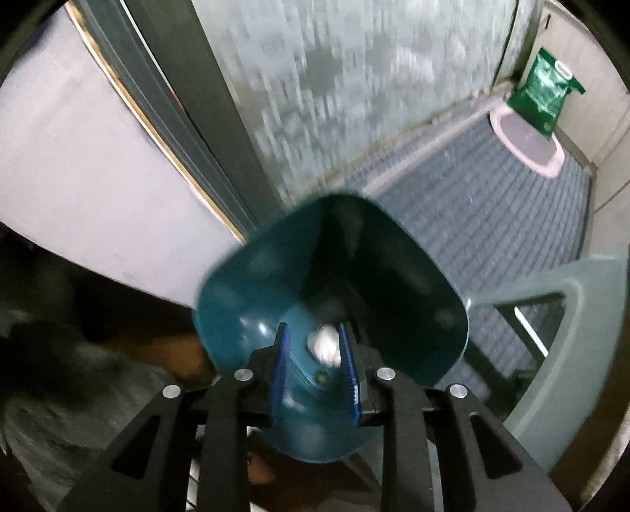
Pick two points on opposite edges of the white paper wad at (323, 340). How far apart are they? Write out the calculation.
Real size ≈ 7.6 cm
Edge pixels: (322, 326), (325, 365)
Apparent size = √((325 − 322)² + (365 − 326)²) = 39 px
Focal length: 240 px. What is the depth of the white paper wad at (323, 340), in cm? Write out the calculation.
Depth = focal length × real size / apparent size = 240 × 7.6 / 39 = 46.8 cm
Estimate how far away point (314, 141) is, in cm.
32.4
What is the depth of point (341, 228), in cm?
30.6
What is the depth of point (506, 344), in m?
0.410
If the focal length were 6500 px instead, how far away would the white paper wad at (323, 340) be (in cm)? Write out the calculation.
Depth = focal length × real size / apparent size = 6500 × 7.6 / 39 = 1266.7 cm
